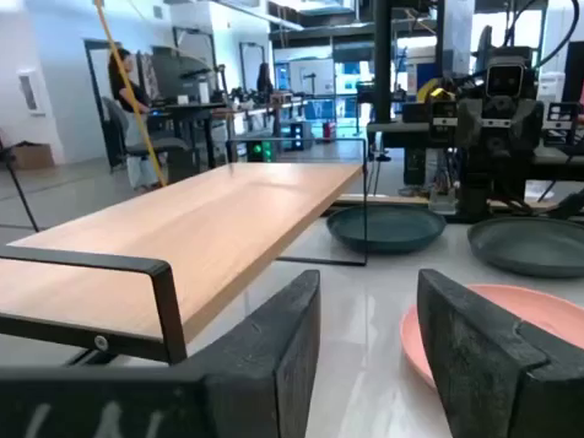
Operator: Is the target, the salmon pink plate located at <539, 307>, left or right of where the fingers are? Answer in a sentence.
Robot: In the photo, the salmon pink plate located at <539, 307> is found to the right of the gripper.
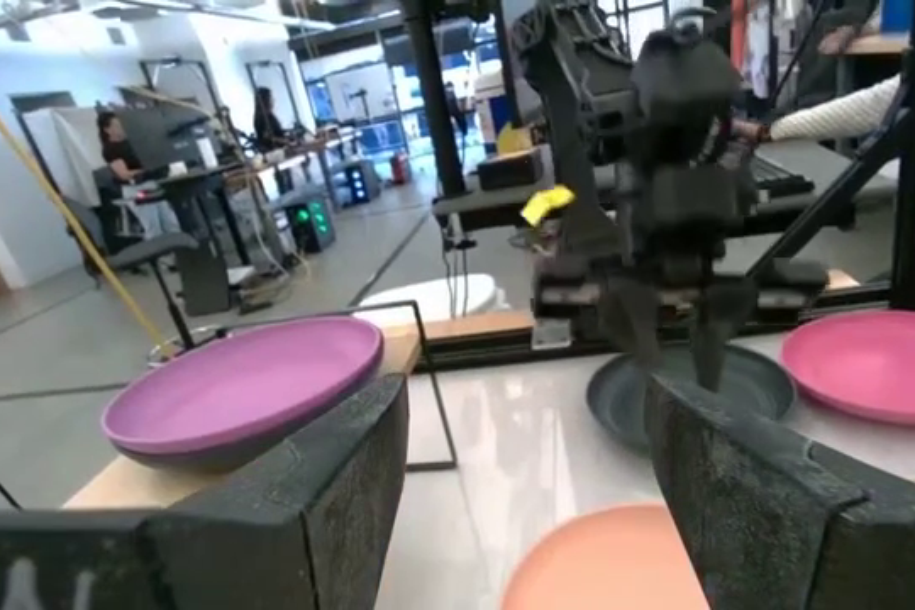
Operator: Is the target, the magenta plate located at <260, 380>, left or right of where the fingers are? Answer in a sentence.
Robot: In the photo, the magenta plate located at <260, 380> is found to the left of the gripper.
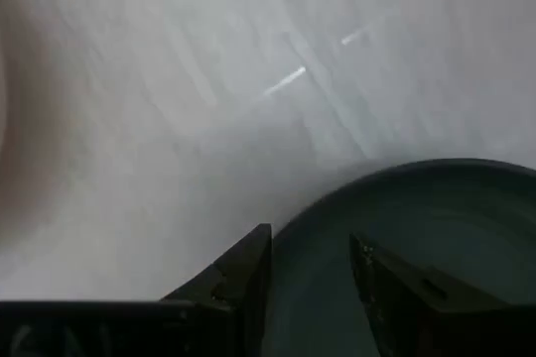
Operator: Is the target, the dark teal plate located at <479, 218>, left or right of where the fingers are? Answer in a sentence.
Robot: In the photo, the dark teal plate located at <479, 218> is found to the right of the gripper.
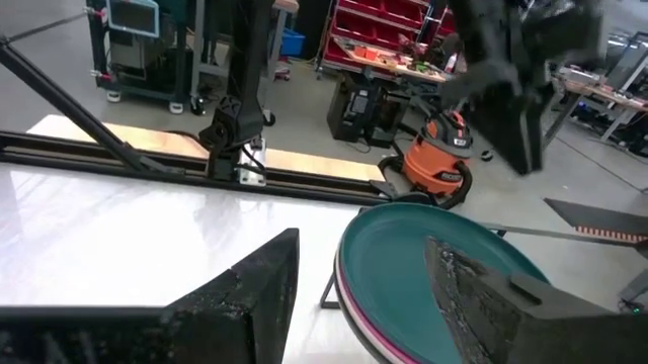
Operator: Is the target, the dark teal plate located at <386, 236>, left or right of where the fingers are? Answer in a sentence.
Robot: In the photo, the dark teal plate located at <386, 236> is found to the right of the gripper.
